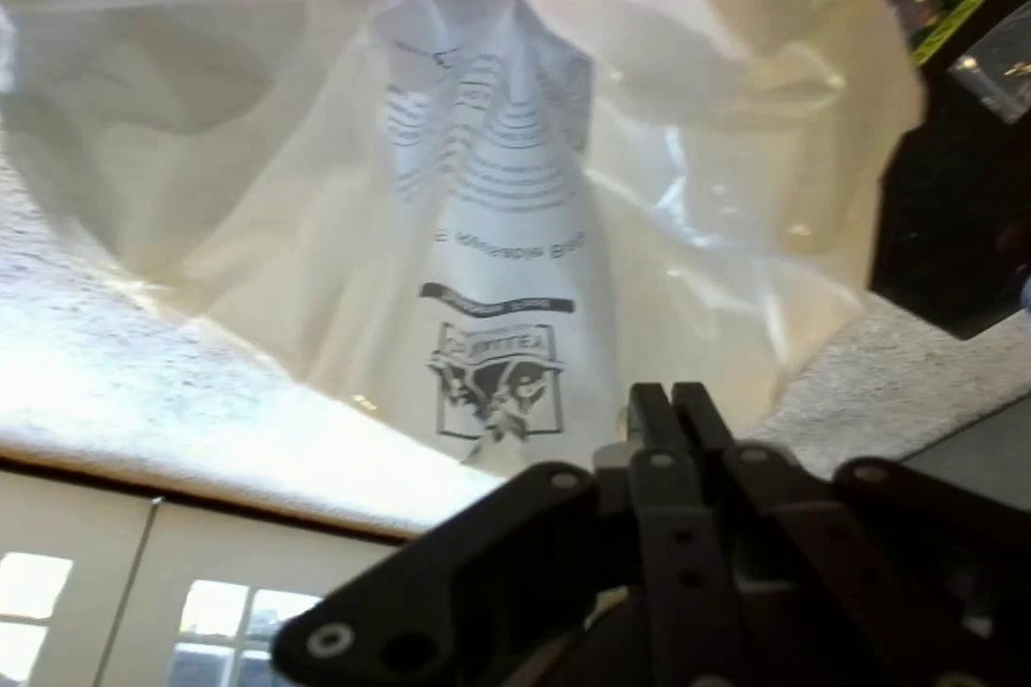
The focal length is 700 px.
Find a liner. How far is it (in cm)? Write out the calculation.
Pixel: (721, 238)
Opposite edges: (63, 237), (874, 237)
Size in pixels = 874 - 63 = 811 px
Physical size ≈ 21.3 cm
Distance from the camera = focal length × physical size / size in pixels = 700 × 21.3 / 811 = 18.4 cm
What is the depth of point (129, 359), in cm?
149.1
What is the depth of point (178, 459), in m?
1.86
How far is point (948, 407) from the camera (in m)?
1.68
